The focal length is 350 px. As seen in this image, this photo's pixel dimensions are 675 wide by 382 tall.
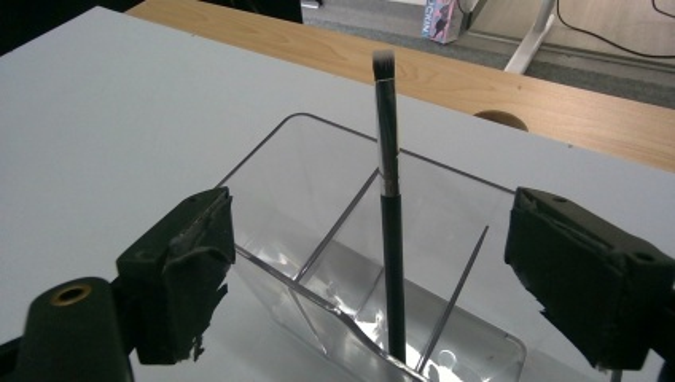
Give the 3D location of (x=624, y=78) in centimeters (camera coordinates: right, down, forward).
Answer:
(108.6, -42.2, 129.6)

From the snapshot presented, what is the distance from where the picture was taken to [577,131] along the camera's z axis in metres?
0.283

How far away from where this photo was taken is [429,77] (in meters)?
0.344

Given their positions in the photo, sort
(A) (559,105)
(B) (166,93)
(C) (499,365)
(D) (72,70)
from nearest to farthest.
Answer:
1. (C) (499,365)
2. (A) (559,105)
3. (B) (166,93)
4. (D) (72,70)

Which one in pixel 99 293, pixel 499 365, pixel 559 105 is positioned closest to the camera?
pixel 99 293

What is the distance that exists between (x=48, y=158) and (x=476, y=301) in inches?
13.80

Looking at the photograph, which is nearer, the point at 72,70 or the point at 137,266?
the point at 137,266

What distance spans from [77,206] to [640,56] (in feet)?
6.101

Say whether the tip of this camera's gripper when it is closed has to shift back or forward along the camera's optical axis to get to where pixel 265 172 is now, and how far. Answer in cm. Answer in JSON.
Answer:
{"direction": "forward", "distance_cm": 2.4}

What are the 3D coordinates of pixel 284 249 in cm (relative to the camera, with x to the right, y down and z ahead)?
(-3.1, 3.5, 20.5)

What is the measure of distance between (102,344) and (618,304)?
0.086 m

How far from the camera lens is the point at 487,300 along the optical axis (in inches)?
7.35

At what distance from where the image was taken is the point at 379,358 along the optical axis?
0.098 metres

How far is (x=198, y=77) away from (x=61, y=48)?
0.209 meters

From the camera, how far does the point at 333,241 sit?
0.369 ft

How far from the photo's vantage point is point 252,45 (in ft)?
1.366

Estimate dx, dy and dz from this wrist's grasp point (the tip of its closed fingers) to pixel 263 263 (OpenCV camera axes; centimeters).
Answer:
(-2.9, 1.4, -1.7)

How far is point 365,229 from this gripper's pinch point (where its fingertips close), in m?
0.026

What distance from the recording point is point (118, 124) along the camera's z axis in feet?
1.025

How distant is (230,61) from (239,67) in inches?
0.75

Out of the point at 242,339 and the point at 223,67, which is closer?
the point at 242,339

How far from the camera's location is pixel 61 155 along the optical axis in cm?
29.5

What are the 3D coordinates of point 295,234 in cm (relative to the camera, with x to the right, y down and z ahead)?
(-2.5, 2.7, 21.0)

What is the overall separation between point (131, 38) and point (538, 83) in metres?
0.451

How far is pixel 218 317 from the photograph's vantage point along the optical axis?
7.71 inches

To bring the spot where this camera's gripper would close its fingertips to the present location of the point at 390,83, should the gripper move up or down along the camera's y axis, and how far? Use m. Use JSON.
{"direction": "up", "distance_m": 0.041}

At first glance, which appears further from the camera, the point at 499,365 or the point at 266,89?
the point at 266,89
